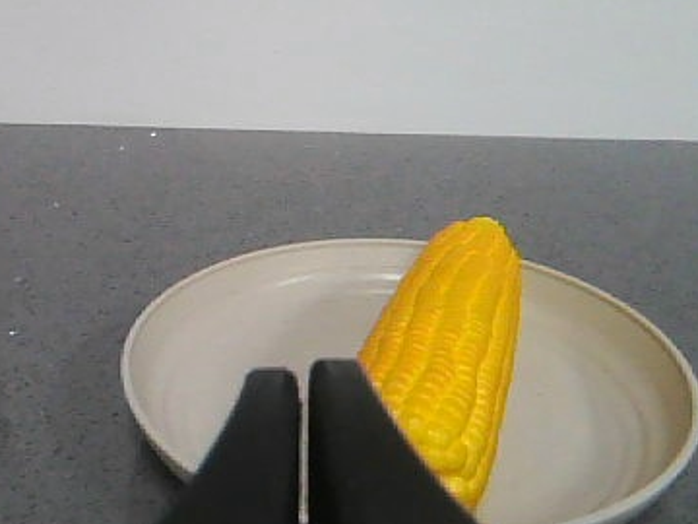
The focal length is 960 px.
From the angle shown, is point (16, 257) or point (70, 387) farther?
point (16, 257)

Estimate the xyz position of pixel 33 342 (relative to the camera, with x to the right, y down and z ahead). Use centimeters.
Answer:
(-12.7, 3.3, 38.7)

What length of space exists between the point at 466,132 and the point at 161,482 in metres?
0.421

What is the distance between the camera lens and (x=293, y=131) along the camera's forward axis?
0.655 metres

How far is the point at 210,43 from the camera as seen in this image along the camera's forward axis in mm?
644

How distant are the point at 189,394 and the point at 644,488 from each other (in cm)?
15.4

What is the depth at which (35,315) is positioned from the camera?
408mm

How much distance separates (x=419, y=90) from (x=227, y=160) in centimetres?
15.5

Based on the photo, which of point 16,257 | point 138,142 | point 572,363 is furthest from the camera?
point 138,142

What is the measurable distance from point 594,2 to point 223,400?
0.424 m

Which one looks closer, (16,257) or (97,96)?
(16,257)

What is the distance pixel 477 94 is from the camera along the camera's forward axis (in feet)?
2.179

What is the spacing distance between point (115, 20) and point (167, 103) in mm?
67

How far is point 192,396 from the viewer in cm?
34.3

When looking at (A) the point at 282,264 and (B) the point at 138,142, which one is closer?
(A) the point at 282,264

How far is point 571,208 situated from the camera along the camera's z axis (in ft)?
1.789

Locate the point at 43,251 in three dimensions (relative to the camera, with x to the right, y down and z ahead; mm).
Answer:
(-150, -5, 467)

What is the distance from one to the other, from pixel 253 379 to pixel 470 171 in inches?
19.30

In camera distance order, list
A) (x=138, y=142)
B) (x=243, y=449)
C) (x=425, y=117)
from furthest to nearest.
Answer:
(x=425, y=117)
(x=138, y=142)
(x=243, y=449)

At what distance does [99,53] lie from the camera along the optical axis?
64.4cm

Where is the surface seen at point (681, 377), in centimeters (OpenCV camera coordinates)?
(11.3, 3.9, 34.0)

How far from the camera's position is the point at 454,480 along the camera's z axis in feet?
0.882

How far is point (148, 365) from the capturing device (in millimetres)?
348
